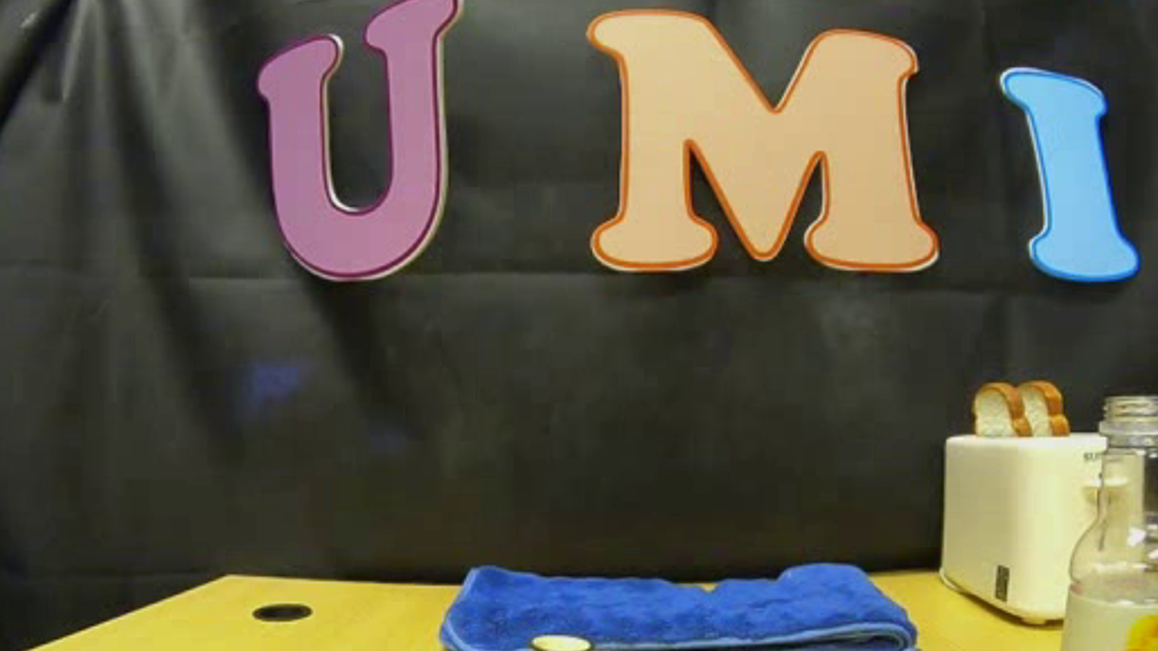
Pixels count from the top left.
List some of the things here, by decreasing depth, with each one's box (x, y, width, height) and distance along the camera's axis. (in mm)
- blue letter I: [1000, 68, 140, 214], 662 mm
- orange letter M: [588, 11, 349, 262], 606 mm
- white toaster: [939, 432, 167, 192], 507 mm

